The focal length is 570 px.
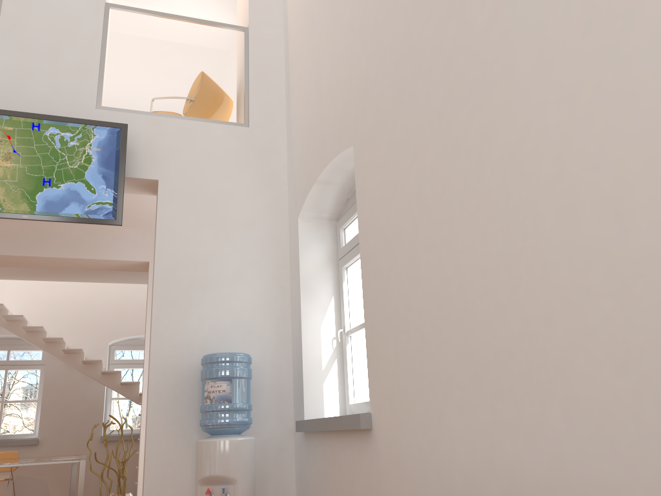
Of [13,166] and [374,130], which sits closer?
[374,130]

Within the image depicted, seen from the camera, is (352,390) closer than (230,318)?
Yes

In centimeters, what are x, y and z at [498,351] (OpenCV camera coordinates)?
(60, 37, 205)

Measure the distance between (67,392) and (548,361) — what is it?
9.79 metres

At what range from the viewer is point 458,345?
231 cm

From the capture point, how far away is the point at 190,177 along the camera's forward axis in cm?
491

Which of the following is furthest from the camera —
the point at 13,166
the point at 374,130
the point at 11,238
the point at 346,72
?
the point at 11,238

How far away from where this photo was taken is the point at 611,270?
62.3 inches

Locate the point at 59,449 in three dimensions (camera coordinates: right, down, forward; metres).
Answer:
(-4.51, 3.36, 9.53)

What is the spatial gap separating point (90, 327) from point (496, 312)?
9.62 m

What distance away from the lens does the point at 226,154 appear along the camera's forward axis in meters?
5.09

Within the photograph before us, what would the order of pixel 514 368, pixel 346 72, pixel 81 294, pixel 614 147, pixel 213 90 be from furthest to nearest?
pixel 81 294
pixel 213 90
pixel 346 72
pixel 514 368
pixel 614 147

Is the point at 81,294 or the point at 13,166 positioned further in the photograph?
the point at 81,294

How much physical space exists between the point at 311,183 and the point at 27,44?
271 cm

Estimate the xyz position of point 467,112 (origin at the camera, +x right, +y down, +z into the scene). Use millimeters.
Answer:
(560, -552, 2336)

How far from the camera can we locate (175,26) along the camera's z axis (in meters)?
5.34

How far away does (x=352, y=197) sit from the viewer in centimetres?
457

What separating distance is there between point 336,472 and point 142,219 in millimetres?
4287

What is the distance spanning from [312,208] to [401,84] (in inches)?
74.5

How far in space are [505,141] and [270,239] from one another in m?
3.13

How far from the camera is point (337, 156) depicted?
391 centimetres

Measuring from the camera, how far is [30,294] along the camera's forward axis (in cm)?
1011

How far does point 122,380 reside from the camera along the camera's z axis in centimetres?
1210
